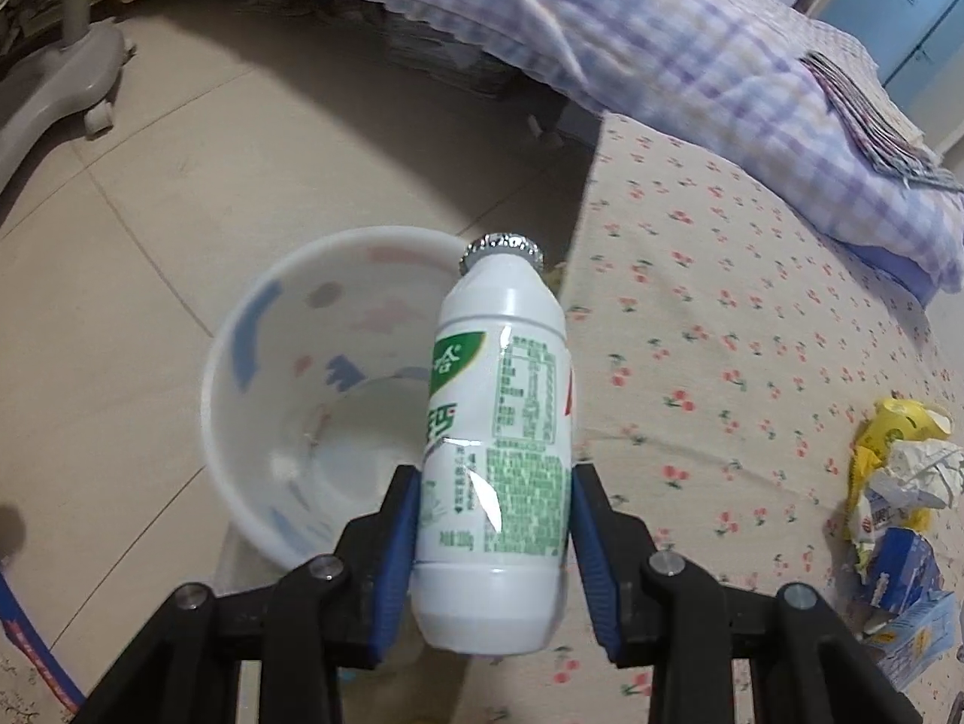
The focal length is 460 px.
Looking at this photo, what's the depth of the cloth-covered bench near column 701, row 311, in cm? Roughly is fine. 28 centimetres
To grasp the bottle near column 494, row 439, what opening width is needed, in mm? 37 millimetres
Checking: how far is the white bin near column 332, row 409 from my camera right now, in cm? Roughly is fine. 37 centimetres
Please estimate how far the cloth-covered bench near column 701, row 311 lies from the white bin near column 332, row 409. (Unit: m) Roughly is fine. 0.29 metres
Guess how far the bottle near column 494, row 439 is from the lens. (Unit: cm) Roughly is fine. 11 centimetres
